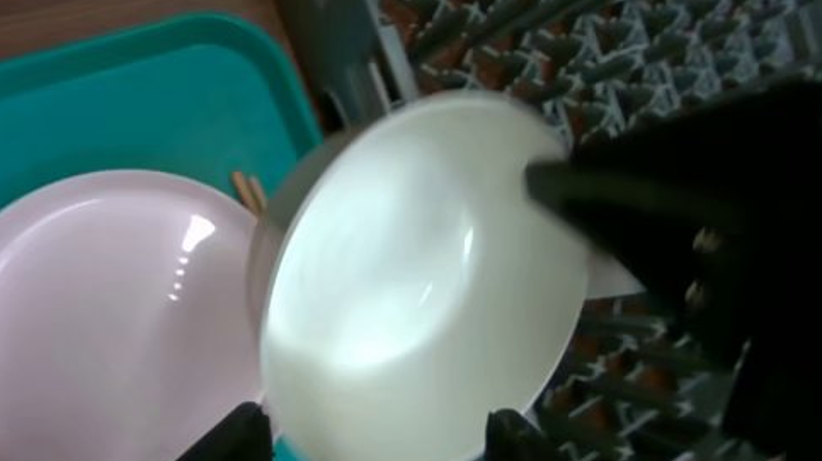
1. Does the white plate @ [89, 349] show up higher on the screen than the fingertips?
Yes.
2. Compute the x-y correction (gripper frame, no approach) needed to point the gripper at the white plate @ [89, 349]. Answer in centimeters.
Go 15.6 cm left and 11.4 cm down.
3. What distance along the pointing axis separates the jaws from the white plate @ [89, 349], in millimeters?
168 mm more.
